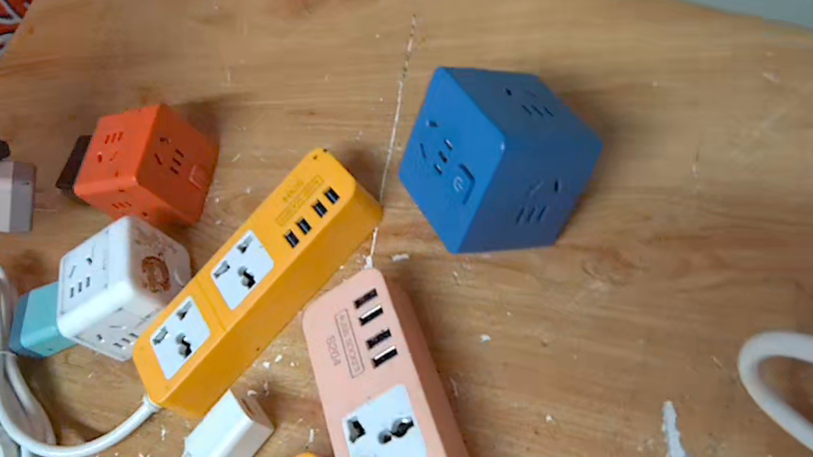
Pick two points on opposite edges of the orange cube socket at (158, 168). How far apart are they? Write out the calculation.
Actual size ≈ 8.3 cm
Edges: (87, 145), (211, 185)
Size in pixels = √((211 - 87)² + (185 - 145)²) = 130 px
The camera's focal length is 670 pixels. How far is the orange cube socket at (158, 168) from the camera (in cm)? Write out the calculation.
Distance = focal length × actual size / size in pixels = 670 × 8.3 / 130 = 42.8 cm
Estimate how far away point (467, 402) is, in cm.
31.2
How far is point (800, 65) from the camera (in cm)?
30.6
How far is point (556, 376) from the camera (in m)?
0.297
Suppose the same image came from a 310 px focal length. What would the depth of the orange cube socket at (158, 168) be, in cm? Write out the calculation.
Distance = focal length × actual size / size in pixels = 310 × 8.3 / 130 = 19.8 cm
